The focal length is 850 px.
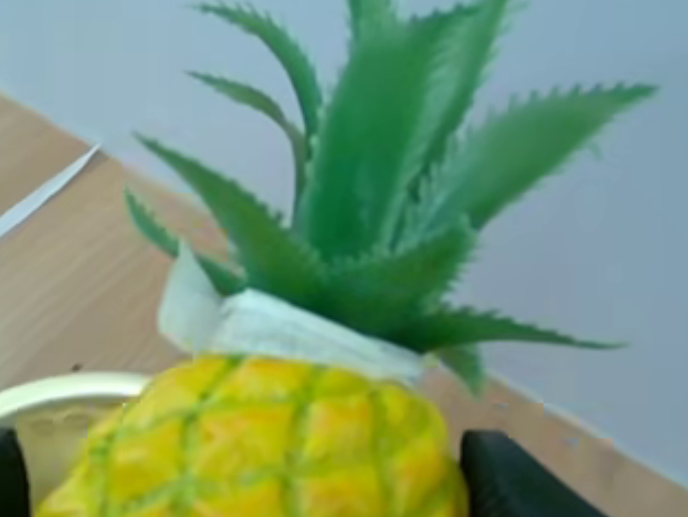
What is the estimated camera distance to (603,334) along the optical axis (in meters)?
0.35

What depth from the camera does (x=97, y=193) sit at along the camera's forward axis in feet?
1.61

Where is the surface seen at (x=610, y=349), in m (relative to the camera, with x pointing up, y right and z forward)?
(-0.038, 0.112, 0.359)

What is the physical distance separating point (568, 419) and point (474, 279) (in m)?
0.08

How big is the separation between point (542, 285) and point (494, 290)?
28 millimetres

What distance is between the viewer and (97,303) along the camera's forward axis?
1.435 feet

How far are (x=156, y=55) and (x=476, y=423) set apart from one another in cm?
24.0

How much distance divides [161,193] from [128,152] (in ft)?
0.12

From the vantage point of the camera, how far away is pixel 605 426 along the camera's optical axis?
0.39 m

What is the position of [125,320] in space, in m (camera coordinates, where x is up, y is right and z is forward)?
(-0.031, -0.110, 0.430)

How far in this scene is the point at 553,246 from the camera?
1.116 feet

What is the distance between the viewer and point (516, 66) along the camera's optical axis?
296 millimetres

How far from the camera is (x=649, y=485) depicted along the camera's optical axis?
0.38m

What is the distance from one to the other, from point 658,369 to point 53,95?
15.16 inches

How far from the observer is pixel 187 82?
0.43 metres

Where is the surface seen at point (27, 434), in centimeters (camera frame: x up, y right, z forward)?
(-6.4, -11.5, 30.8)

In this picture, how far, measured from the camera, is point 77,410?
31.6cm
